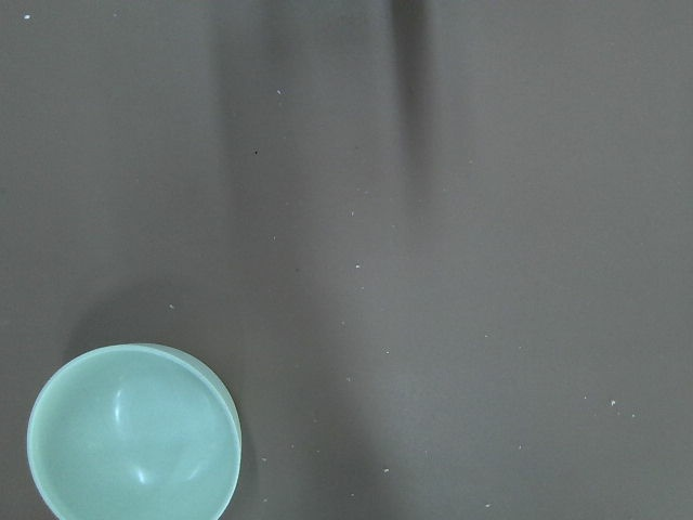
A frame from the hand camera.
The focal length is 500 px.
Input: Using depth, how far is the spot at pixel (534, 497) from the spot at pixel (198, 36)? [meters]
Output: Around 0.398 m
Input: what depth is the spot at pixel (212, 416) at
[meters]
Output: Around 0.357 m
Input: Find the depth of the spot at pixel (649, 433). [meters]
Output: Around 0.350 m
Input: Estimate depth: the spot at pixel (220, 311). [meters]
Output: Around 0.355 m
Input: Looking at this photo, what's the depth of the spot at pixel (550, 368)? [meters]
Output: Around 0.349 m
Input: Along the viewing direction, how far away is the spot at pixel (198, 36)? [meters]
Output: Around 0.339 m
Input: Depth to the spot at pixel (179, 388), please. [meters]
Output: Around 0.356 m
